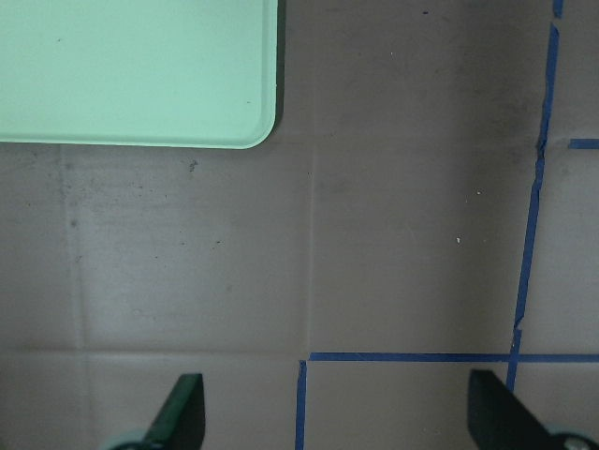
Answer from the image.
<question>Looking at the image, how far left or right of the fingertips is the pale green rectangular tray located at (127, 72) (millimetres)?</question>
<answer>My estimate is 180 mm to the left.</answer>
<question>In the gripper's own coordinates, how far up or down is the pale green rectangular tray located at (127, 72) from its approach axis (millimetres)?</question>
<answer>The gripper should go 177 mm up.</answer>
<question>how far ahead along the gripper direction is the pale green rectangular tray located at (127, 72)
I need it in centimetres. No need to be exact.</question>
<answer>About 27 cm.</answer>
